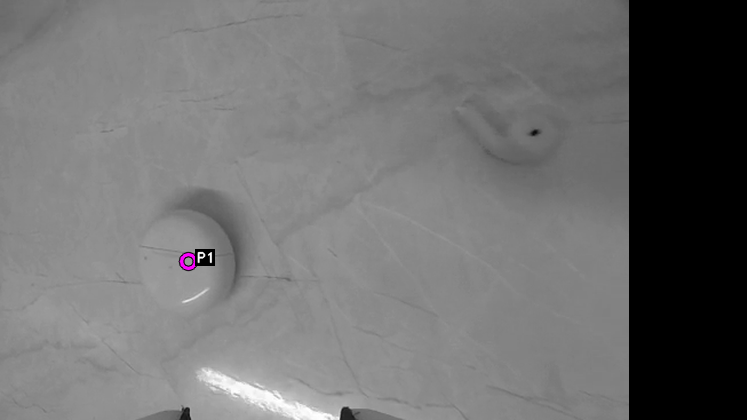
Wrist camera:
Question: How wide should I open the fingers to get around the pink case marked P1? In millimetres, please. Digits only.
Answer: 46

